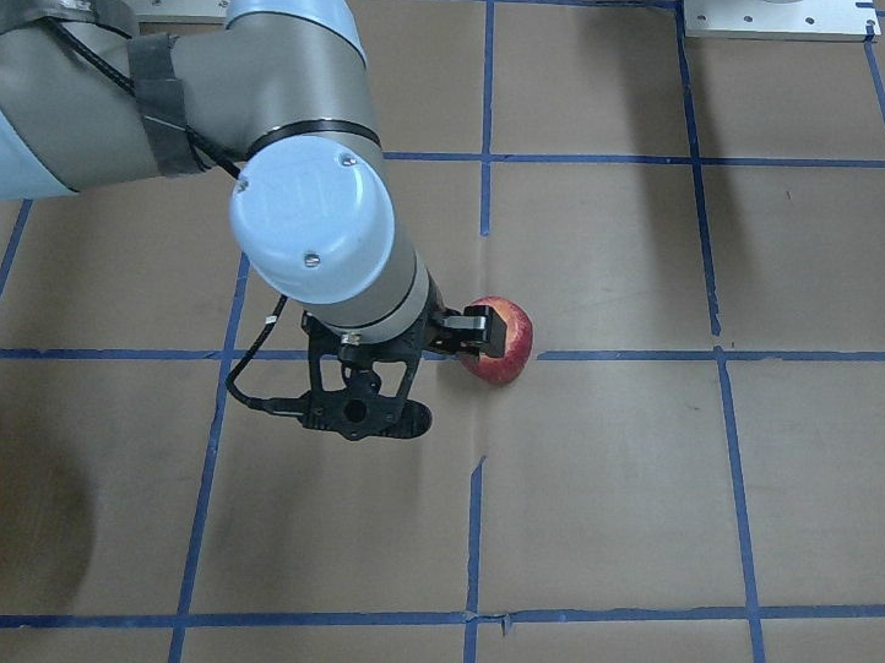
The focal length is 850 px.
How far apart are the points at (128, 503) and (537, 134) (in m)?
0.56
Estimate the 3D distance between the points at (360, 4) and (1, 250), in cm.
49.0
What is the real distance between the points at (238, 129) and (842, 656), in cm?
65.4
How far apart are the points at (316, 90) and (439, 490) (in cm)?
45.2
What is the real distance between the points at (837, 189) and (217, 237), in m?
0.69
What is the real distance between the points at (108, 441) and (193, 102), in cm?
48.1
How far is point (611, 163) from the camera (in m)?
0.98
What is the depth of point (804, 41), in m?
1.08
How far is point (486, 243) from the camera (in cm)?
91.3
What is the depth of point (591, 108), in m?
1.01
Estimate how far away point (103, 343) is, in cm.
83.7
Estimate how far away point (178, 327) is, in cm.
85.3
